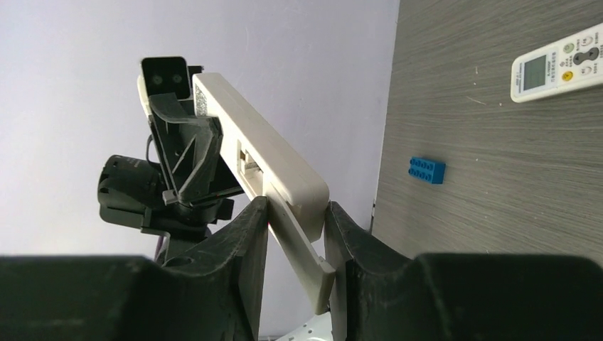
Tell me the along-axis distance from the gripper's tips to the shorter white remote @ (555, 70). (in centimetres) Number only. 16.9
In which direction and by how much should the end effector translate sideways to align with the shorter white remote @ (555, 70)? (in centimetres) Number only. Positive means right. +23.5
